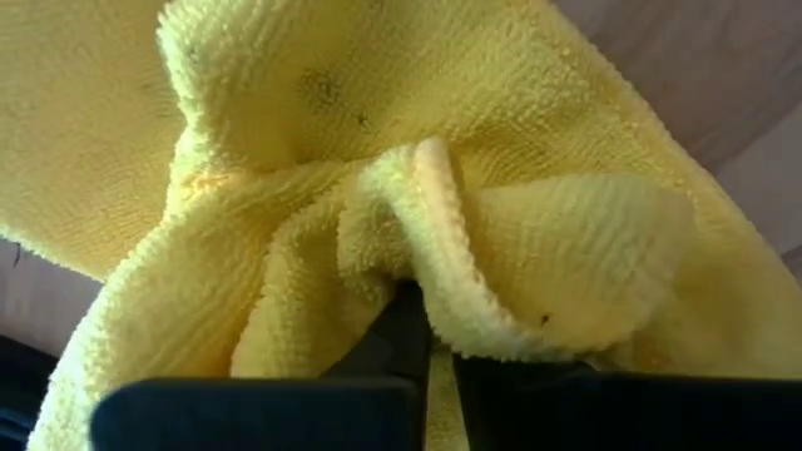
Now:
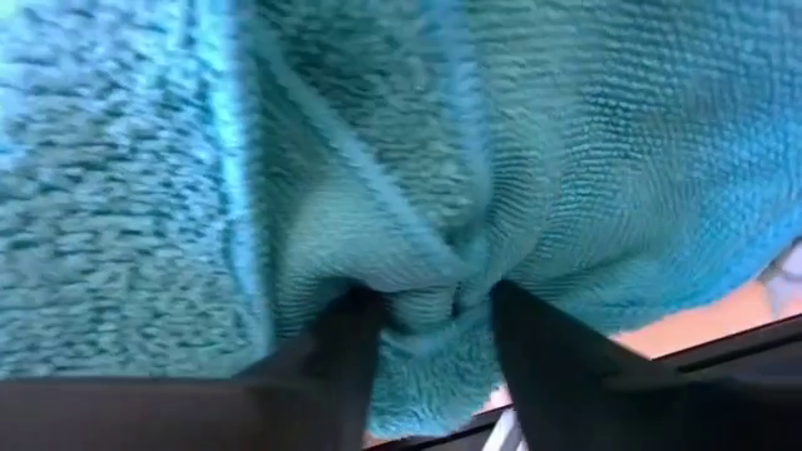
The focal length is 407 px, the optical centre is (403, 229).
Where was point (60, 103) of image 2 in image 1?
out of view
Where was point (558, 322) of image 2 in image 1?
on the gripper
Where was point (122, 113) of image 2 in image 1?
out of view
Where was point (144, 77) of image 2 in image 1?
out of view
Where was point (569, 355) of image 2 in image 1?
on the gripper
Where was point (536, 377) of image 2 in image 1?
on the gripper
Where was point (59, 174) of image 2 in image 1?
out of view
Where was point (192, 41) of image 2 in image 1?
out of view
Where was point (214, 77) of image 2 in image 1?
out of view
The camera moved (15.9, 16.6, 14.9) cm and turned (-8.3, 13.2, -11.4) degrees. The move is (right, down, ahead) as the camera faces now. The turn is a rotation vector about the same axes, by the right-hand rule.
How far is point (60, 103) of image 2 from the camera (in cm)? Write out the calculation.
Match in image 1: out of view, so can't triangulate
Depth: about 6.7 cm
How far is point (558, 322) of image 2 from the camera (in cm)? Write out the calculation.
Match in image 1: it moves with the camera, so can't triangulate
Depth: about 7.8 cm
